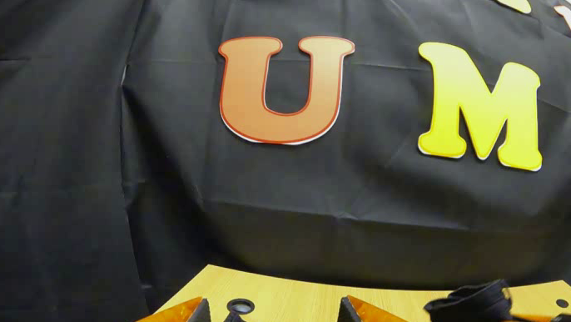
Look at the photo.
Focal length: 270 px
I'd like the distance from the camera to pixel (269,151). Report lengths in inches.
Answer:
roughly 22.0 in
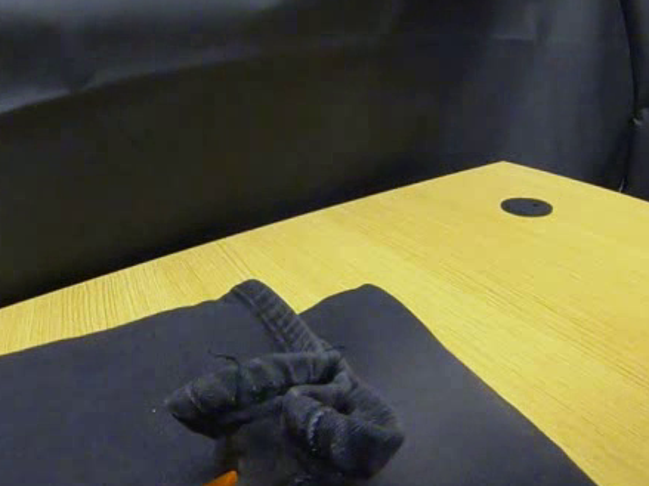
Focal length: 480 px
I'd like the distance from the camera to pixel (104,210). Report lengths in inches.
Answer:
roughly 14.3 in
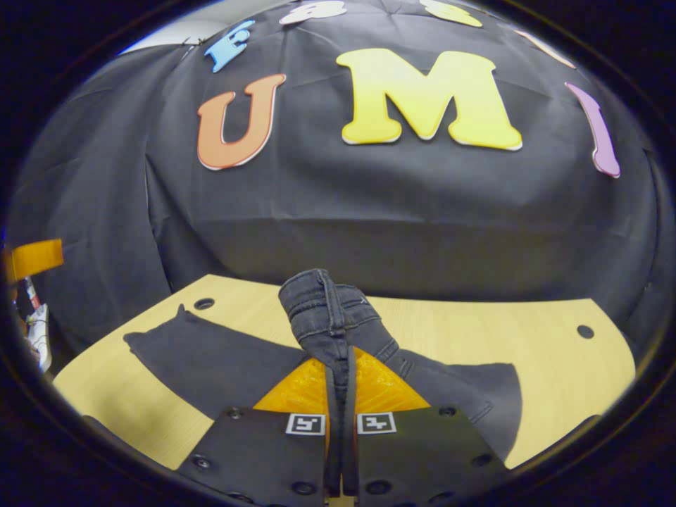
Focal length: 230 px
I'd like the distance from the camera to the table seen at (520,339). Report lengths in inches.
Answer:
roughly 14.0 in
